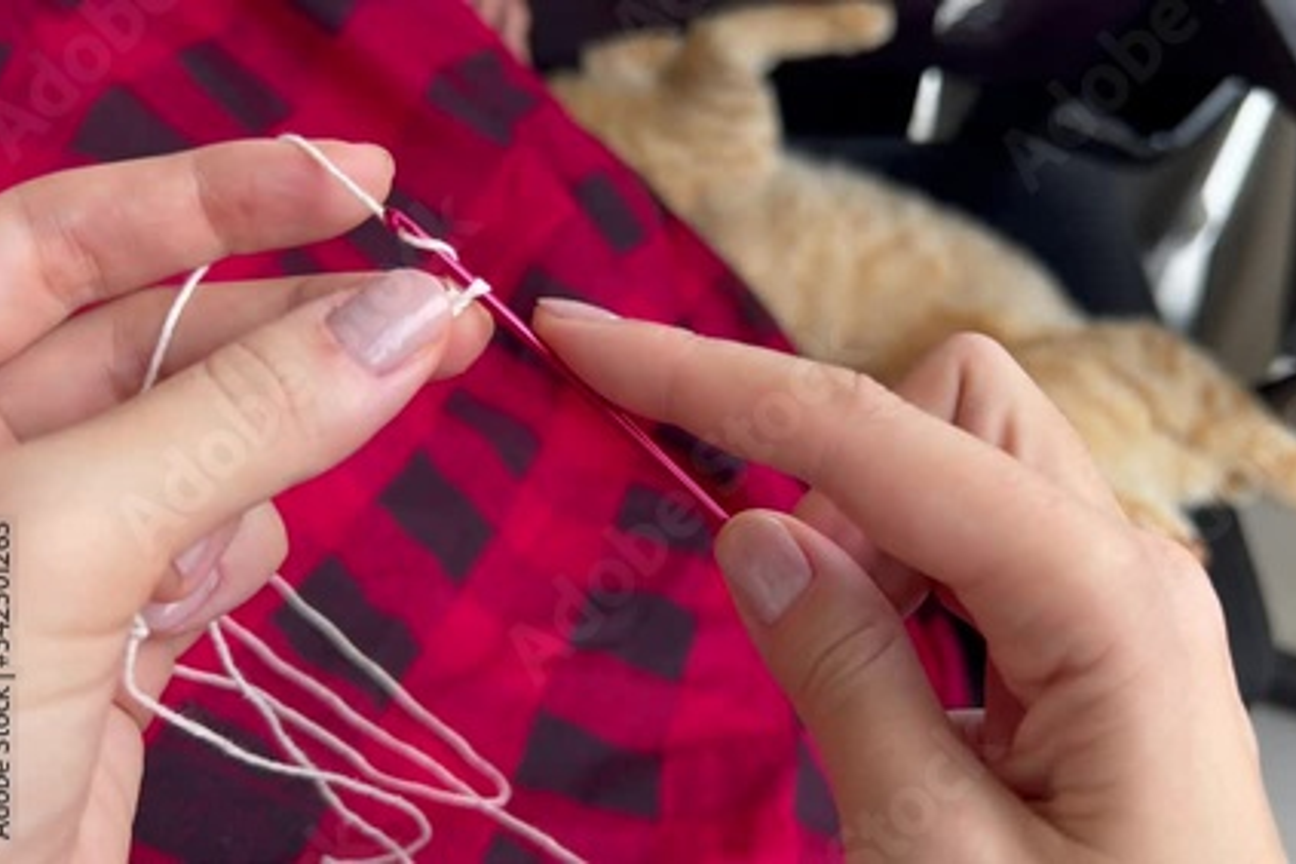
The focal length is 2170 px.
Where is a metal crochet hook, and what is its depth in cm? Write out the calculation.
Pixel: (556, 363)
Edge pixels: (384, 209), (727, 519)
Size in pixels = √((727 − 384)² + (519 − 209)²) = 462 px
True size ≈ 6.2 cm
Distance from the camera = focal length × true size / size in pixels = 2170 × 6.2 / 462 = 29.1 cm
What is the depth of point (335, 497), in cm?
38.6
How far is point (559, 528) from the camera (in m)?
0.40
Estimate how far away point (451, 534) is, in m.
0.39
